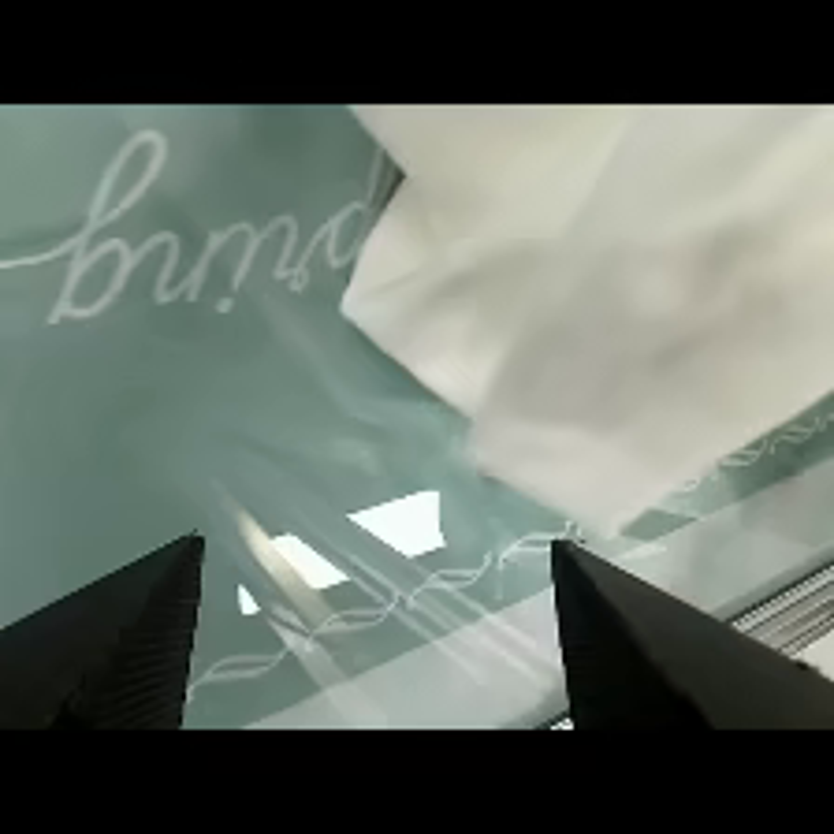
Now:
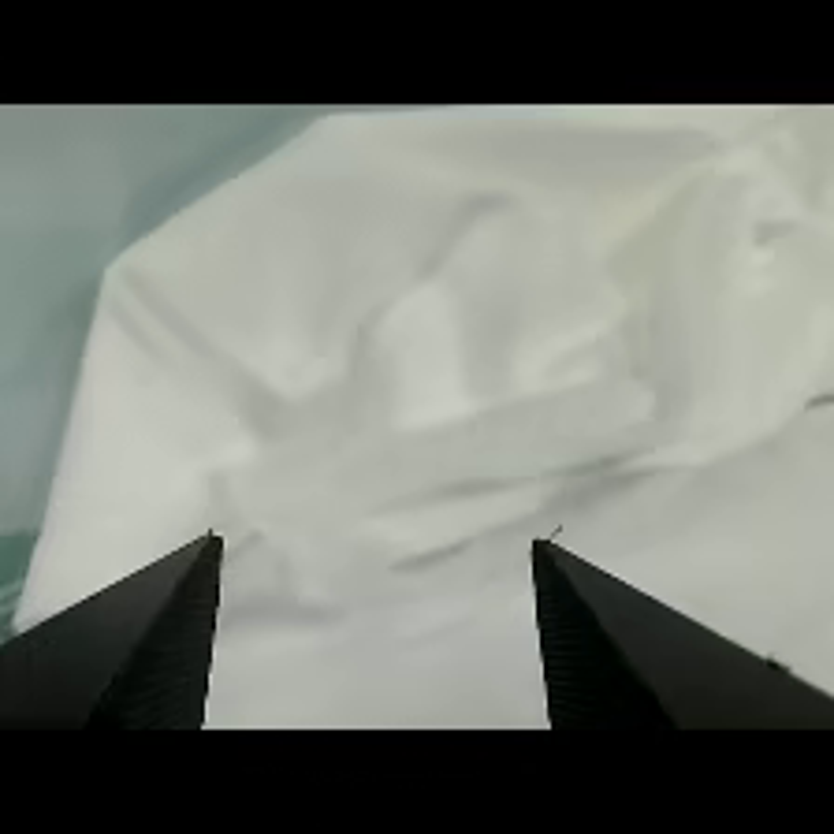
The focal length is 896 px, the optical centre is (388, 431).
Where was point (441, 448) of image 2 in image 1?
out of view
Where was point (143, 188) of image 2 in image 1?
out of view
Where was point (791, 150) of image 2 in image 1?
out of view
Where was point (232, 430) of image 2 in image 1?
out of view
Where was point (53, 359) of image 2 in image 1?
out of view
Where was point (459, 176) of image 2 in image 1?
out of view
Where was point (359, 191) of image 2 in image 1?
out of view
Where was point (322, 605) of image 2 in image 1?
out of view
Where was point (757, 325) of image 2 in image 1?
out of view
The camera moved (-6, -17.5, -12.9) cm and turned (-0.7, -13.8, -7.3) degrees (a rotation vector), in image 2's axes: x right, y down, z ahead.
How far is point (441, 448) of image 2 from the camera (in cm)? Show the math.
Same point in image 1: out of view, so can't triangulate
Depth by eye ≈ 26.4 cm
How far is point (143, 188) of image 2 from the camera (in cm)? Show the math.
Same point in image 1: out of view, so can't triangulate
Depth by eye ≈ 21.1 cm
